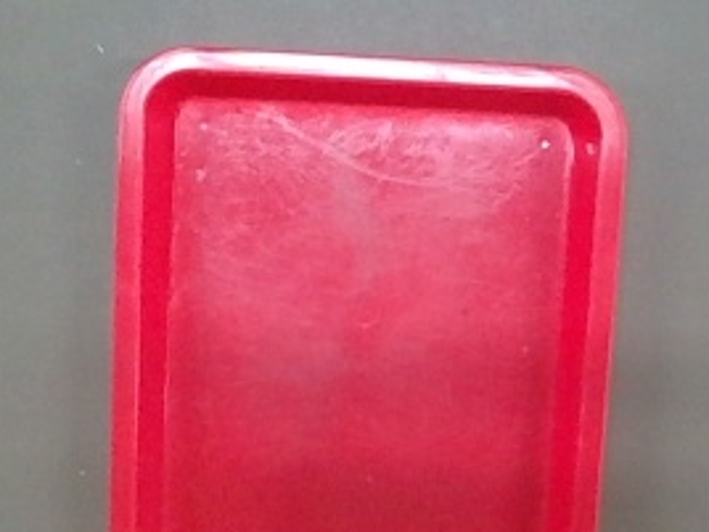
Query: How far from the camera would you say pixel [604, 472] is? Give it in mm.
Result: Approx. 574 mm
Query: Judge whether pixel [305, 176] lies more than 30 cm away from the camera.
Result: Yes
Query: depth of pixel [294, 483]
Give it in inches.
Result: Approx. 22.9 in
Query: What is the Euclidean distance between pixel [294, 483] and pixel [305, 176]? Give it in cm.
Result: Approx. 17.4 cm
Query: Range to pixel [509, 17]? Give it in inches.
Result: Approx. 21.8 in
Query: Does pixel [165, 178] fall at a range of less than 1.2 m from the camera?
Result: Yes
